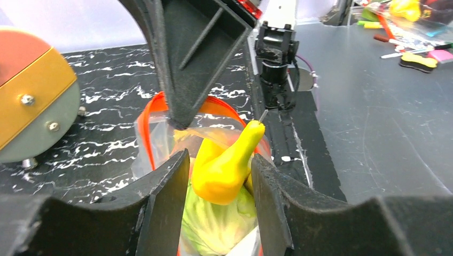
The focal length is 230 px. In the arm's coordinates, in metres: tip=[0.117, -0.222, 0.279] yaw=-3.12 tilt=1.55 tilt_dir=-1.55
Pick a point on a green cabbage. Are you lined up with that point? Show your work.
Green cabbage: pixel (217, 225)
Where the gripper would land if lowered vertically: (219, 162)
Gap right in the image ≈ -0.004 m
Gap up in the image ≈ -0.026 m
Image right, in the arm's axes = (cos(yaw), sin(yaw)) = (cos(-3.12), sin(-3.12)) = (-1.000, -0.022)
Image up, in the arm's axes = (-sin(yaw), cos(yaw)) = (0.022, -1.000)
Move = gap right × image right + gap up × image up = -0.004 × (-1.000, -0.022) + (-0.026) × (0.022, -1.000) = (0.003, 0.026) m
Goal = tip + move = (0.117, -0.222) + (0.003, 0.026) = (0.120, -0.196) m
Length of the move = √(0.003² + 0.026²) = 0.026 m
Lined up (within 0.02 m)? 0.026 ≥ 0.02, so no
